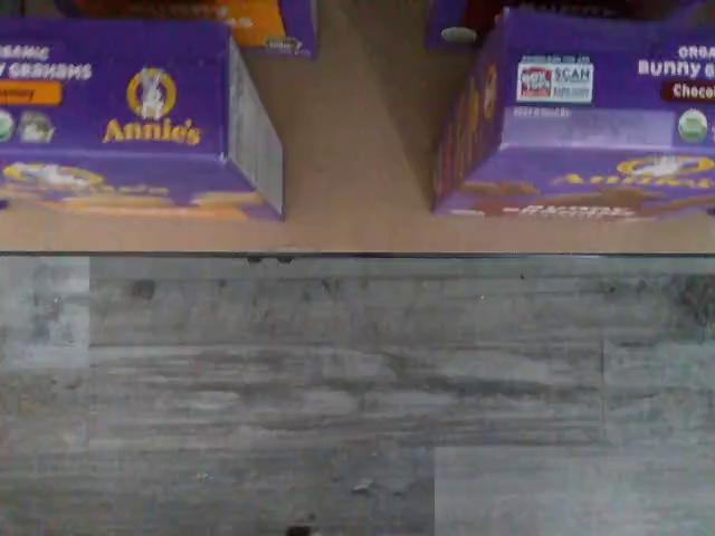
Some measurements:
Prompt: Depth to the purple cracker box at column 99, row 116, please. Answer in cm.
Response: 22.2 cm

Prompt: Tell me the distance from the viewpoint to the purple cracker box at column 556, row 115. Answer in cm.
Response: 22.5 cm

